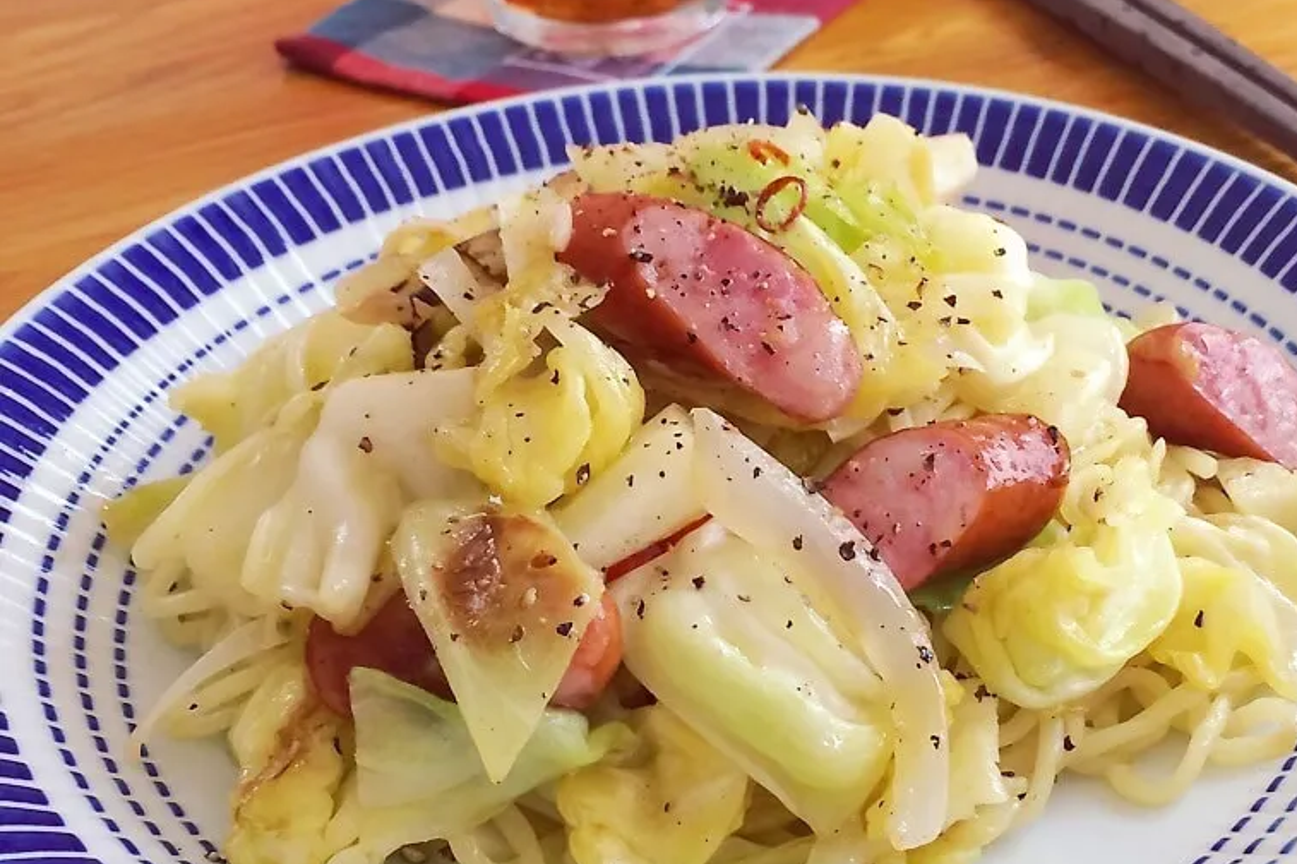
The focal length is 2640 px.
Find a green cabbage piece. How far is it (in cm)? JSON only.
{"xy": [427, 779], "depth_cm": 34.7}
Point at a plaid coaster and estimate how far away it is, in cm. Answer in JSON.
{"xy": [485, 60], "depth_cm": 55.9}
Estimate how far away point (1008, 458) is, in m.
0.369
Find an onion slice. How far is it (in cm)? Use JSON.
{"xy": [852, 595], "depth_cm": 35.1}
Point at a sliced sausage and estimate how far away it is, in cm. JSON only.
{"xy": [424, 669], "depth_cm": 35.4}
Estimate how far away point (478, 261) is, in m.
0.392
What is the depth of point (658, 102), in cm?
48.4
